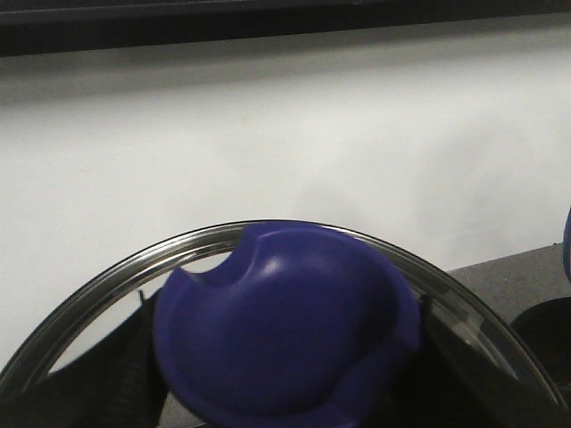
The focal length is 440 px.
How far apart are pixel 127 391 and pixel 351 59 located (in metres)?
0.33

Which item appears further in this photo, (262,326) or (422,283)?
(422,283)

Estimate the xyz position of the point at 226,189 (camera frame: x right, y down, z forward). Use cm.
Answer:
(-5.3, -0.6, 39.1)

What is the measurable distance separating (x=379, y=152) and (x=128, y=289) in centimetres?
30.5

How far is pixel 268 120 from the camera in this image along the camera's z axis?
0.37m

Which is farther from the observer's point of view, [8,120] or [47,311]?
[47,311]

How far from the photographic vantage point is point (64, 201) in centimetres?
35.0

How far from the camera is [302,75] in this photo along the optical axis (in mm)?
358

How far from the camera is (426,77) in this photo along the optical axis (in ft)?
1.30

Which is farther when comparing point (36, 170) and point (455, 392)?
point (36, 170)

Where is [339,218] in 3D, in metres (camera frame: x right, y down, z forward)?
(0.055, 0.023, 0.450)

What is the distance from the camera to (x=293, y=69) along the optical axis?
35.2 centimetres

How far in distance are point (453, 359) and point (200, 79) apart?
0.950 feet

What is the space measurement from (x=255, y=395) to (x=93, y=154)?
0.951 ft

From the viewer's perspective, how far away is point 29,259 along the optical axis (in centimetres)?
36.7

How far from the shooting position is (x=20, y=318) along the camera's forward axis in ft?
1.29

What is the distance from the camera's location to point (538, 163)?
0.50 meters
